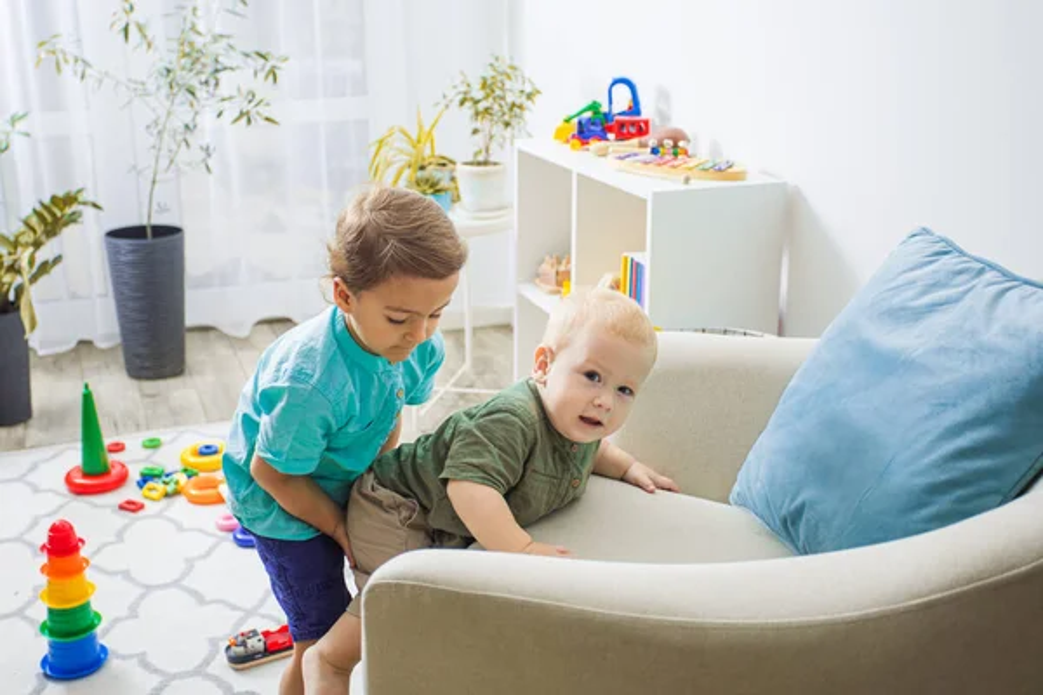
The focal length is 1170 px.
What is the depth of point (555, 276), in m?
3.188
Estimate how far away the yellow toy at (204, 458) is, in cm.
303.9
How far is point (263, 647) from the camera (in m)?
2.183
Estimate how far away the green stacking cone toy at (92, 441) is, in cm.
289.3
